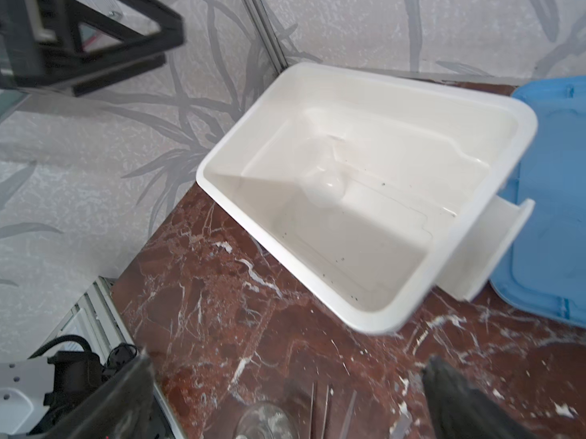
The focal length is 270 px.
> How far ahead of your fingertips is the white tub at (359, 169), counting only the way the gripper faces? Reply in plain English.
About 401 mm.
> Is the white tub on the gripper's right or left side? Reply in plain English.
My answer: right.
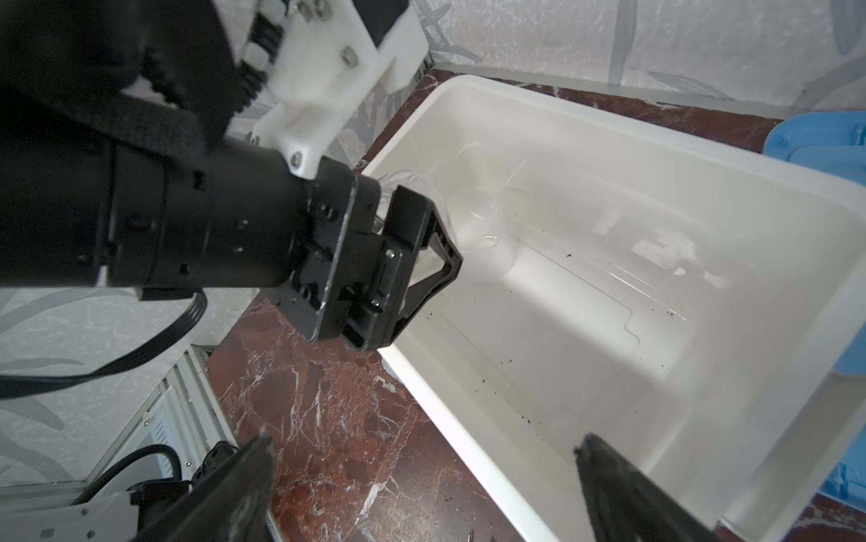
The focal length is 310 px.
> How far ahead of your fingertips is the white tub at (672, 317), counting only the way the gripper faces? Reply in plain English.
About 189 mm.
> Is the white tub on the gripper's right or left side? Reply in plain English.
My answer: right.
